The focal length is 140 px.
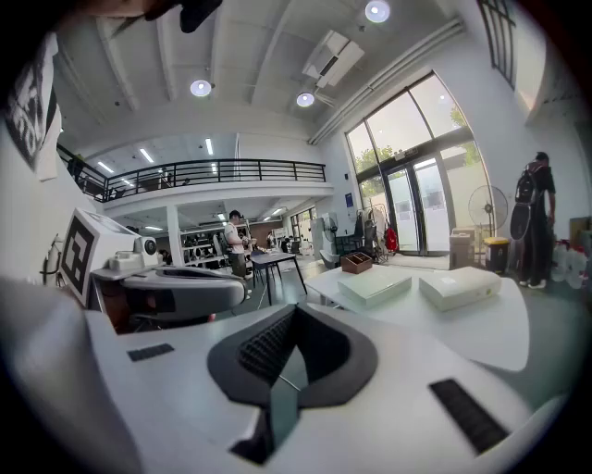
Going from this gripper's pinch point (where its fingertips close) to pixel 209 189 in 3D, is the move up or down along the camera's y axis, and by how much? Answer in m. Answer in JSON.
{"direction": "up", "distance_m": 1.154}

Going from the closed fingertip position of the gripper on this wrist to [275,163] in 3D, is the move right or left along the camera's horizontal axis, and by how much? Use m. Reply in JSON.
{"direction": "left", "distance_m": 0.681}

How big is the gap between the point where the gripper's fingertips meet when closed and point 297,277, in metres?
3.464

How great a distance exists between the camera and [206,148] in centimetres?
472.6

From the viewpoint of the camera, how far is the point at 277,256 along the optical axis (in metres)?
2.403

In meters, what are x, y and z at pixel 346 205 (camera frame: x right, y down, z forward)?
(1.740, -0.921, 4.555)

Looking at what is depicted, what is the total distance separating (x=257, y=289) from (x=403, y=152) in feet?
15.893

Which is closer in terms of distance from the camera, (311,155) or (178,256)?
(178,256)

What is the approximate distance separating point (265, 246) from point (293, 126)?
5.584m

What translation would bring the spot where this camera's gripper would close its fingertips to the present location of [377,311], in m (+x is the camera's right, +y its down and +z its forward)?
(0.340, 0.265, 0.363)

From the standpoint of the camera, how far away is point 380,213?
3.425 meters

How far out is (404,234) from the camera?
3181mm

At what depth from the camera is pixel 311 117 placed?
4.726m

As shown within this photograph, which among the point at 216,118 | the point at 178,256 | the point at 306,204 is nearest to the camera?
the point at 178,256

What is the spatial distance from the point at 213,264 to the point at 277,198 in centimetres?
320.6

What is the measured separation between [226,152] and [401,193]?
663.8cm

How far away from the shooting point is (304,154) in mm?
4911

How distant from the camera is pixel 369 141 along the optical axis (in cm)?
355.8

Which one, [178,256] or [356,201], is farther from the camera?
[356,201]

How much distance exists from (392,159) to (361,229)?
2.154 meters

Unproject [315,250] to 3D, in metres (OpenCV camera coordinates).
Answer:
(0.845, 0.733, 5.722)

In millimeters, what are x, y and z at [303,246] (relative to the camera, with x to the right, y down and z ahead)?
(415, 699, 6952)

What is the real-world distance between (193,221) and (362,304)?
7476 mm

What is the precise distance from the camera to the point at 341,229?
4.897 m

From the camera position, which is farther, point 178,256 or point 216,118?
point 216,118

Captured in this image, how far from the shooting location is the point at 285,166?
14.747 feet

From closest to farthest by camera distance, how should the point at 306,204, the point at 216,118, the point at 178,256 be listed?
1. the point at 178,256
2. the point at 216,118
3. the point at 306,204
